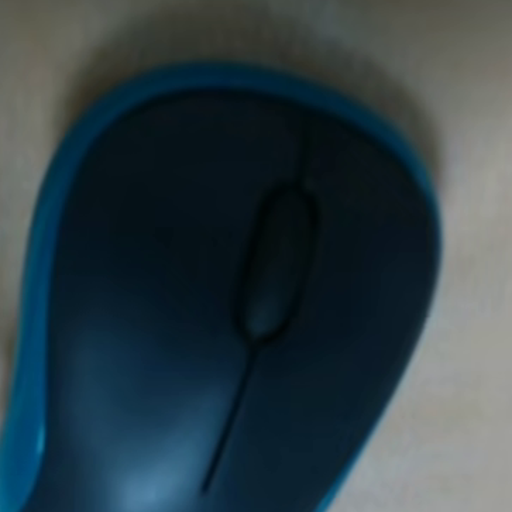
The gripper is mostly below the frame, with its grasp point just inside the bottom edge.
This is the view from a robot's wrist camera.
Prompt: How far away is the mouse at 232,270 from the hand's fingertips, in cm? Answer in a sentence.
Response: The Euclidean distance from the gripper fingertips to the mouse at 232,270 is 3.9 centimetres.

